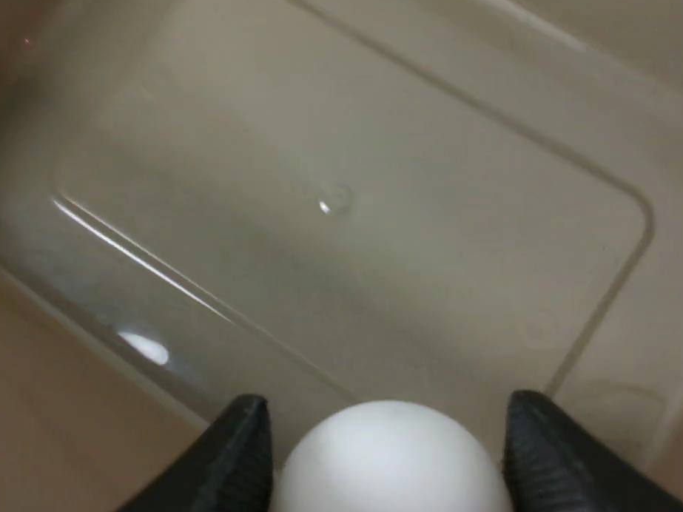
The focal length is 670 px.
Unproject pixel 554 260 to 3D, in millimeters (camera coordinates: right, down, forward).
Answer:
(70, 1, 217)

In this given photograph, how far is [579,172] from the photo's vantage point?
22.1cm

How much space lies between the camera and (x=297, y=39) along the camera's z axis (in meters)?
0.242

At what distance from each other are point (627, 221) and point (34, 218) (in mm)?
203

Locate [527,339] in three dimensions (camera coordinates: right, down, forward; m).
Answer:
(0.060, 0.027, 0.216)

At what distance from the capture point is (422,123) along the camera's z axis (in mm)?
230

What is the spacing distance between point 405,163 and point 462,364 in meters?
0.070

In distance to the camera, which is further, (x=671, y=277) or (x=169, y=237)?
(x=169, y=237)

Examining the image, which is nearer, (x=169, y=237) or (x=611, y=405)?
(x=611, y=405)

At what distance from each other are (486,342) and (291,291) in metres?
0.067

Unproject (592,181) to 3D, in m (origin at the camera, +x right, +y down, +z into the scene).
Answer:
(0.083, -0.024, 0.219)

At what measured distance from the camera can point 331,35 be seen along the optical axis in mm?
245

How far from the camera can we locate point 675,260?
0.213m

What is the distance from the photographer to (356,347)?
0.728 ft

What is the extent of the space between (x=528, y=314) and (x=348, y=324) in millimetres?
59

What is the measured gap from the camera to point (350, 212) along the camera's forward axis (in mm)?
228

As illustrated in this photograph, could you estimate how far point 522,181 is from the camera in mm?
222

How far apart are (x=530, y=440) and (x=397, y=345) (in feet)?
0.401

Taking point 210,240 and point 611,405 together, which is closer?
point 611,405

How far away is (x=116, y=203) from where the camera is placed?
0.239m

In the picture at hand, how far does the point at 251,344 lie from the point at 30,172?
0.103 meters
